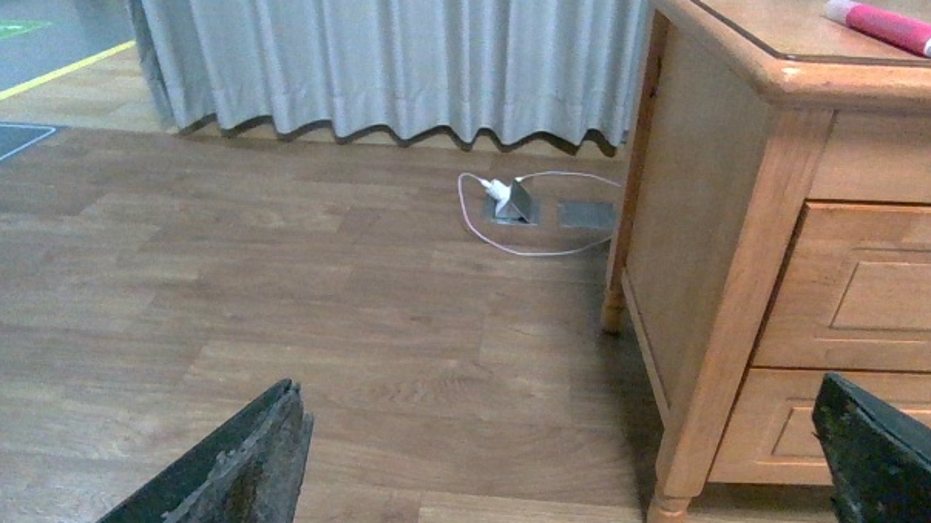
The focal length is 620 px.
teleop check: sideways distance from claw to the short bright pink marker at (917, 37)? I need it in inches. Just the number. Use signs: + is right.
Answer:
9.9
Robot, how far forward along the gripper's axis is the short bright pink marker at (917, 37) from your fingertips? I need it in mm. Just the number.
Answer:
320
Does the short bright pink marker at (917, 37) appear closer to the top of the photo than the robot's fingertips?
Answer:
yes
